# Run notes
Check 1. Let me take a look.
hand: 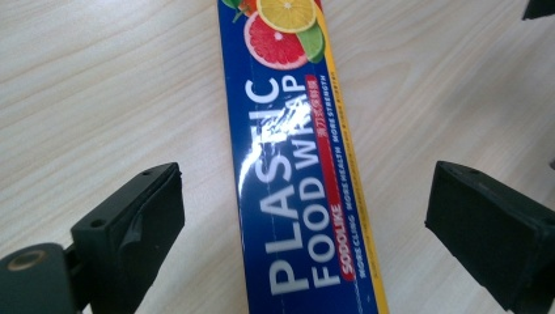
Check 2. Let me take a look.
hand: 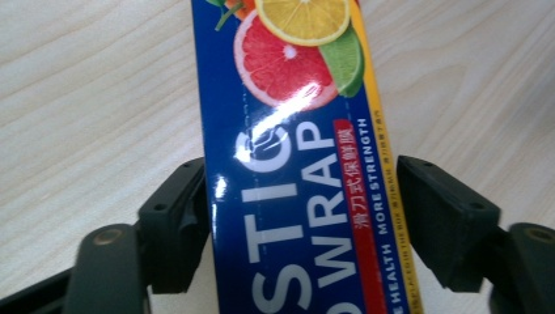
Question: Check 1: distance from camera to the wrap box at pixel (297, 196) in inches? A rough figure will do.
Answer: ~4 inches

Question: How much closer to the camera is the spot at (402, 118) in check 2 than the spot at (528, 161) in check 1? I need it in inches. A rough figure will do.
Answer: 2 inches

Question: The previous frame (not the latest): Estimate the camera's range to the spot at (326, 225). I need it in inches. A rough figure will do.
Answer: ~4 inches

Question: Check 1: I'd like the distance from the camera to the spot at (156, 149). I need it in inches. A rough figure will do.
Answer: ~6 inches

